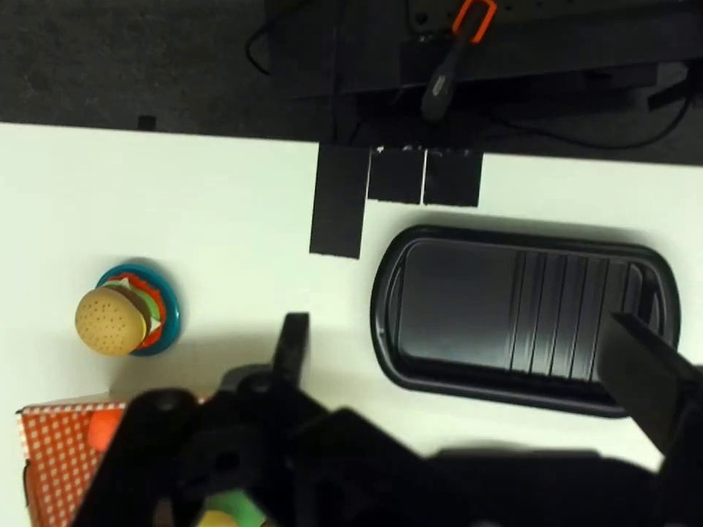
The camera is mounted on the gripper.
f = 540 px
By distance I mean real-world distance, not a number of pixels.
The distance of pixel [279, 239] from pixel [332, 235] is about 5 centimeters.
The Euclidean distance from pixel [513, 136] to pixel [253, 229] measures 86 centimeters.
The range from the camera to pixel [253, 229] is 53 centimeters.
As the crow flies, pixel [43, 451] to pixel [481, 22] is 56 centimeters.
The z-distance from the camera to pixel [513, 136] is 121 centimeters.
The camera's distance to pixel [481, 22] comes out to 47 centimeters.
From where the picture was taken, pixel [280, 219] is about 52 centimeters away.
